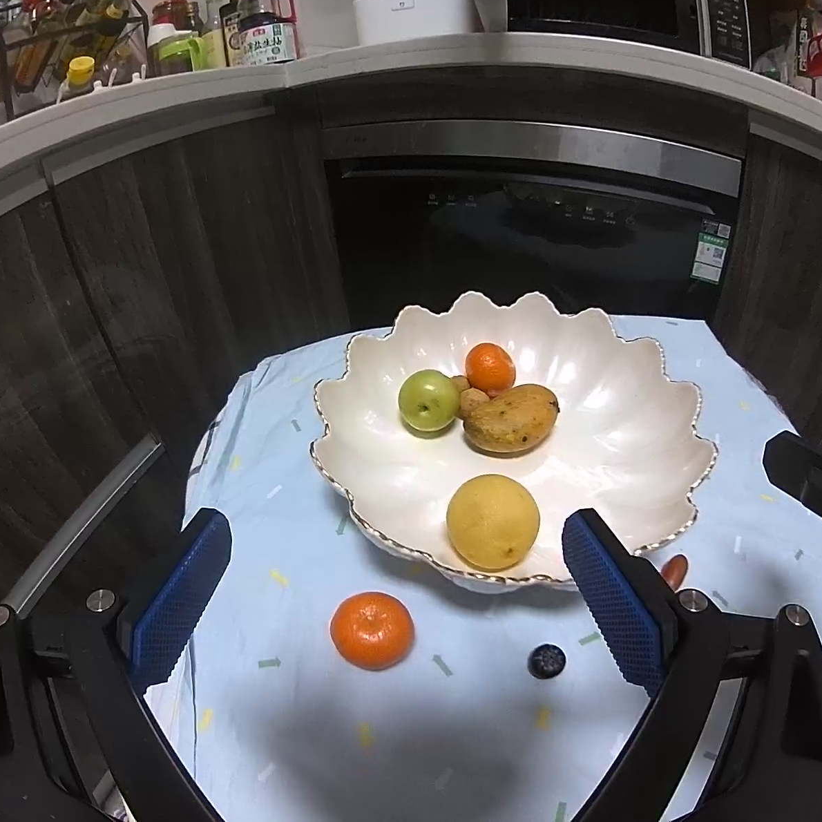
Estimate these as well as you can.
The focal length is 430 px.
A grasp on the green apple requires a jaw opening of about 4.7 centimeters.
The camera's distance to the green apple comes out to 31.8 centimeters.
The estimated depth of the small orange near (372, 624) from the camera is 20.0 centimeters.
The estimated depth of the white scalloped bowl from the camera is 29.7 centimeters.
